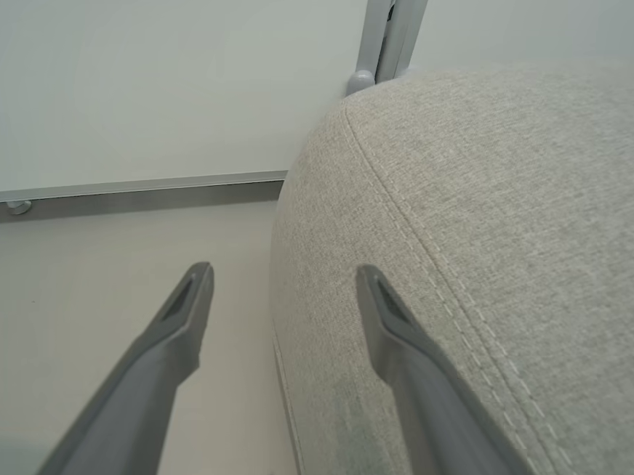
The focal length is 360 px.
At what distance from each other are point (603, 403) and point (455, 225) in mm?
74

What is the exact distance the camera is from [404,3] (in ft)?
1.517

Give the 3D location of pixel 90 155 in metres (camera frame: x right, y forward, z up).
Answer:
(-0.329, 0.484, 0.121)

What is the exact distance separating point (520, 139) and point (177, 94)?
1.393 ft

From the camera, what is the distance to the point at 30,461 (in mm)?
326

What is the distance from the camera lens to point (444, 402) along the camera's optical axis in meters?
0.068

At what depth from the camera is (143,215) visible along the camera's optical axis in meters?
0.591

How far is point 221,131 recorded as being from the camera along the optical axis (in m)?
0.515

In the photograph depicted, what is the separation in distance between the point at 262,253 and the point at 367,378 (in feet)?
1.393

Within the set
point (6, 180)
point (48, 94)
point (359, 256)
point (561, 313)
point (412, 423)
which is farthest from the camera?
point (6, 180)

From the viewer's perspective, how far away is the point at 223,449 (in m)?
0.365

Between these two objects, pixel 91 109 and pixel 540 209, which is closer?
pixel 540 209

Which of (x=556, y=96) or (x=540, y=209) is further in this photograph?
(x=556, y=96)

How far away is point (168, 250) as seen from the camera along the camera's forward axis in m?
0.542

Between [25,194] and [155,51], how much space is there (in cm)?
31.2

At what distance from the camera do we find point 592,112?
190 mm

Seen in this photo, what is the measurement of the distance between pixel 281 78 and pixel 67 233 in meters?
0.425

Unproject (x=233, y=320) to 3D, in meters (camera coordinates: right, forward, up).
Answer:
(-0.112, 0.473, -0.114)

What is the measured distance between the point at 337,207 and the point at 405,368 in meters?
0.129

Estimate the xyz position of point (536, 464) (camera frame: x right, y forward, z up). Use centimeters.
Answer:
(6.1, 10.4, -6.4)

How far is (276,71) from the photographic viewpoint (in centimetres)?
47.6

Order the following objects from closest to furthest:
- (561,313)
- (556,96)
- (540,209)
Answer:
(561,313), (540,209), (556,96)

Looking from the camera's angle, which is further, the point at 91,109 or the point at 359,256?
the point at 91,109
